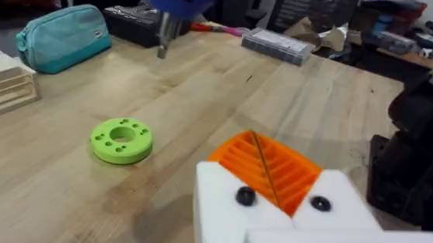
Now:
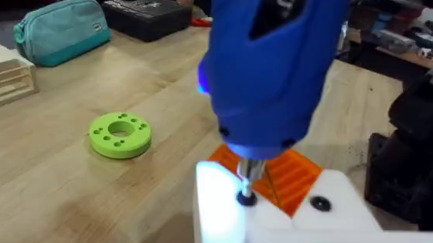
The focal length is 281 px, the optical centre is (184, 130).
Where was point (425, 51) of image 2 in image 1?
[426, 51]
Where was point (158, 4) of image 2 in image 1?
[158, 10]
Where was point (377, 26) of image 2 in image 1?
[378, 27]
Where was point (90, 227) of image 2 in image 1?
[93, 233]
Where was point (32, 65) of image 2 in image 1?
[34, 72]
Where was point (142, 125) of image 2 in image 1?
[143, 130]
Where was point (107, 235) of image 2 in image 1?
[110, 240]
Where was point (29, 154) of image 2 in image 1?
[32, 161]
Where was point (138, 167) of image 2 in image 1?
[140, 171]
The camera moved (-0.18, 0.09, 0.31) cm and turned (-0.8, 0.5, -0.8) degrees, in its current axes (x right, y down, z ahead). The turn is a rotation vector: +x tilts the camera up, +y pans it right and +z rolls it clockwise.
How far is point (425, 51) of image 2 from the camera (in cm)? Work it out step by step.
Same point in image 1: (426, 51)
Lens distortion: small
Corrected for the turn = (426, 51) rotated by (0.8, -0.5, 0.8) degrees = (424, 51)
Shift in x = 424 − 425 = -1 px, too small to triangulate
Estimated depth ≈ 146.6 cm
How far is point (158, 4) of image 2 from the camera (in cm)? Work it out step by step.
Same point in image 1: (158, 10)
Lens distortion: small
Corrected for the turn = (158, 10) rotated by (0.8, -0.5, 0.8) degrees = (157, 5)
Shift in x = 157 − 158 = -1 px, too small to triangulate
Estimated depth ≈ 81.0 cm
